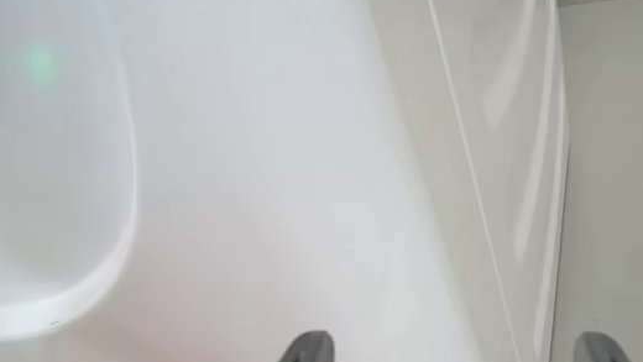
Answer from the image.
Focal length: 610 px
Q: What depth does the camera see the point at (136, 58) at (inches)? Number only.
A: 8.3
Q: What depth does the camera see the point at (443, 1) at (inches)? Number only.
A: 8.3
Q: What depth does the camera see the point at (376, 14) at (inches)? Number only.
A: 6.9
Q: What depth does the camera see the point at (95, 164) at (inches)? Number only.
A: 10.8
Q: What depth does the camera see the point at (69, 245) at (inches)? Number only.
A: 12.7
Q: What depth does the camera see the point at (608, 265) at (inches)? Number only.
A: 21.5
